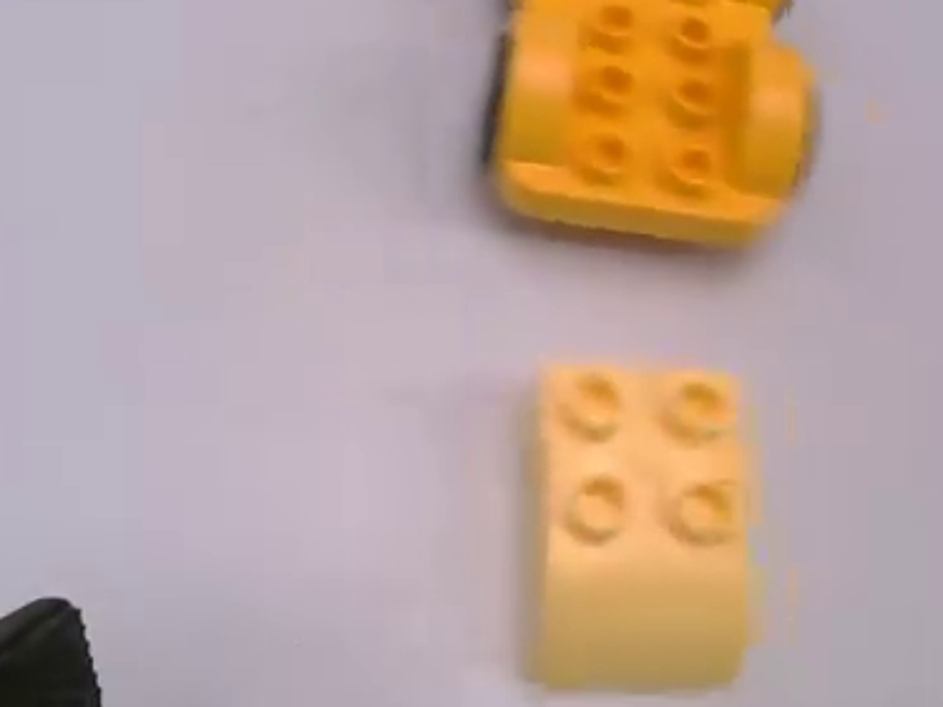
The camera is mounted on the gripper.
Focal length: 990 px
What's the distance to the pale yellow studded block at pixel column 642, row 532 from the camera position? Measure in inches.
5.6 inches
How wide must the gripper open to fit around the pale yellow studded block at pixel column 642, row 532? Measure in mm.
32 millimeters
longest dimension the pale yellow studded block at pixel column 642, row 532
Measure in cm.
4.9 centimeters
